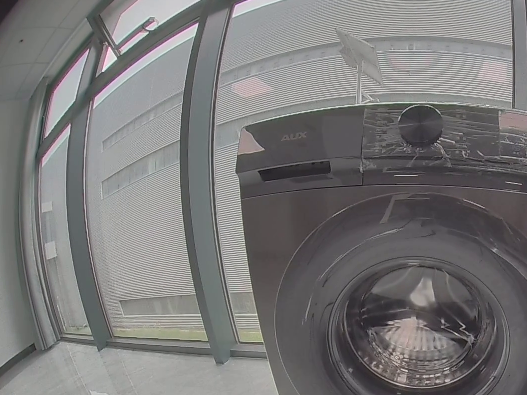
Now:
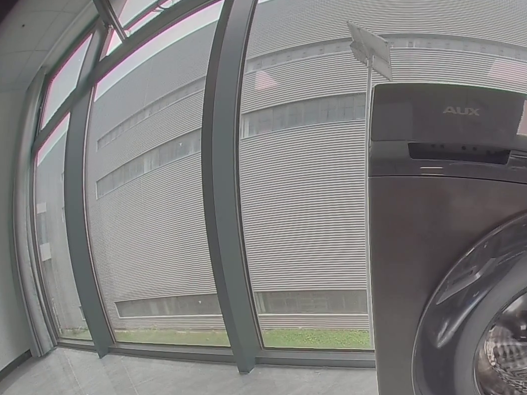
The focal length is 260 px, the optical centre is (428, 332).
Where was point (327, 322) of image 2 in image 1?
hidden
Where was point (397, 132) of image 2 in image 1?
[253, 163]
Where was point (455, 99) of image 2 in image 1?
[290, 128]
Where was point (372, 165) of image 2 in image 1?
[242, 190]
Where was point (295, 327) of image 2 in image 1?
hidden
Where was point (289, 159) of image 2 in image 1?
hidden
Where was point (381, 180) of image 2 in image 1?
[247, 201]
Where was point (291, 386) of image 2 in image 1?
[257, 376]
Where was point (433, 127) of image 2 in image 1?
[274, 155]
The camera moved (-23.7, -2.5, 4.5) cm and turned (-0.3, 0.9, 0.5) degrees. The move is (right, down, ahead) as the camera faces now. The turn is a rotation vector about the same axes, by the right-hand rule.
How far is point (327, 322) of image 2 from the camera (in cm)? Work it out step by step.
In image 1: hidden, so can't triangulate
Depth ≈ 117.7 cm
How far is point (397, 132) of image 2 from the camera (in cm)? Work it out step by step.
In image 1: (253, 163)
Lens distortion: too large to triangulate
Depth ≈ 25.0 cm
